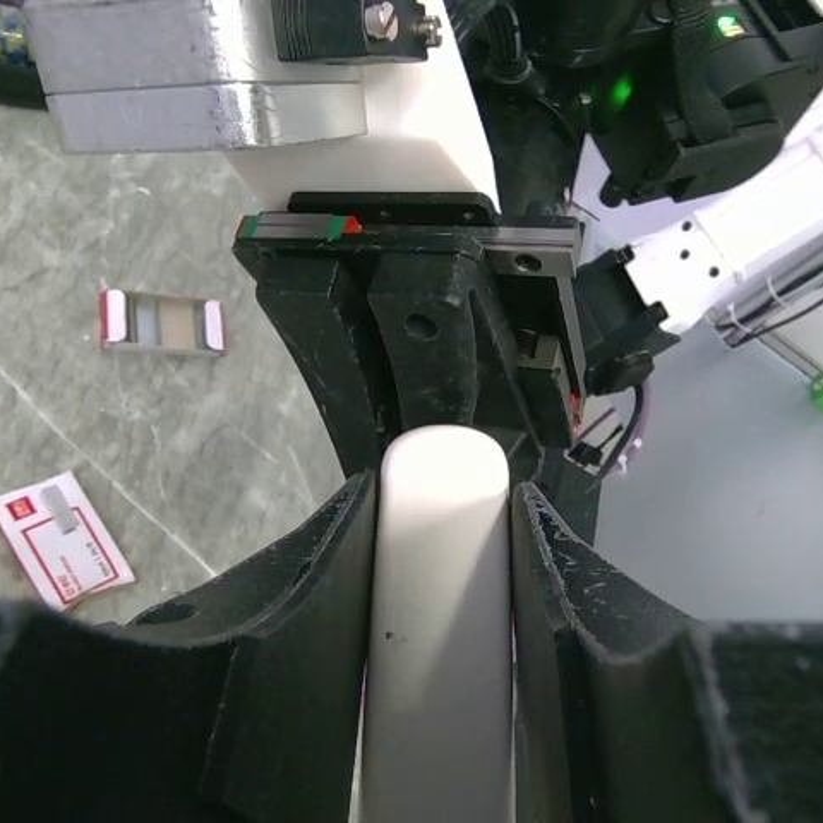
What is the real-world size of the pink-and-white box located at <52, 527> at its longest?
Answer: My estimate is 6.1 centimeters.
